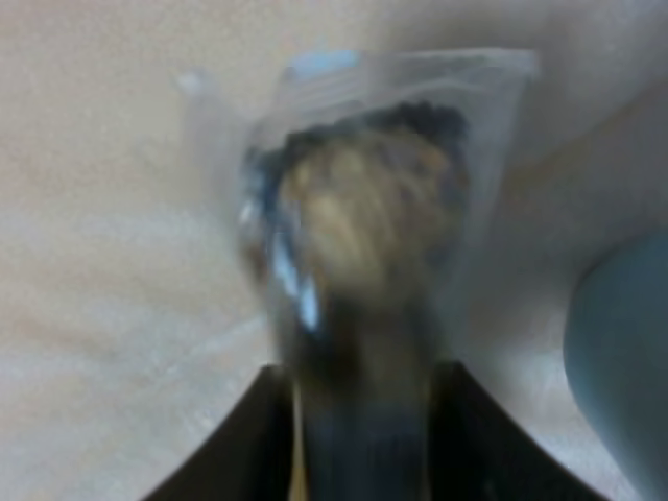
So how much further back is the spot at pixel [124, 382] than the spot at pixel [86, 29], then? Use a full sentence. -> The depth gap between the spot at pixel [86, 29] and the farther spot at pixel [124, 382] is 1.1 inches.
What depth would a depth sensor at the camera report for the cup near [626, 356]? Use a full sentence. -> The cup near [626, 356] lies at roughly 6.2 inches from the camera.
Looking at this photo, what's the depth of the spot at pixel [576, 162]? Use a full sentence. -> From the viewpoint of this photo, the spot at pixel [576, 162] is 6.7 inches away.
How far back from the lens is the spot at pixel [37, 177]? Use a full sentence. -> The spot at pixel [37, 177] appears at a camera distance of 6.4 inches.
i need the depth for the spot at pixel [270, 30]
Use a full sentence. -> The camera sees the spot at pixel [270, 30] at a depth of 6.1 inches.
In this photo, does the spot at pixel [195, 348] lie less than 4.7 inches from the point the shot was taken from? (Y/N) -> N
